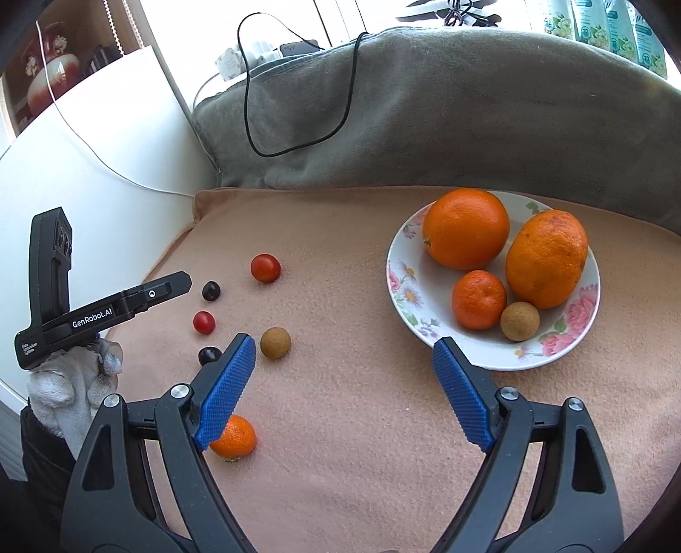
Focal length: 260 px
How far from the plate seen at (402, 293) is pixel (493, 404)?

Looks like 12.4 cm.

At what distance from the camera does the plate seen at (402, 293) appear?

The depth is 18.5 cm.

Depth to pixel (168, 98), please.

Pixel (168, 98) sits about 32.6 cm away.

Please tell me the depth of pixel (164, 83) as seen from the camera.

Maybe 30.6 cm.

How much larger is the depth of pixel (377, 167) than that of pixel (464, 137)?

Around 6.7 cm deeper.

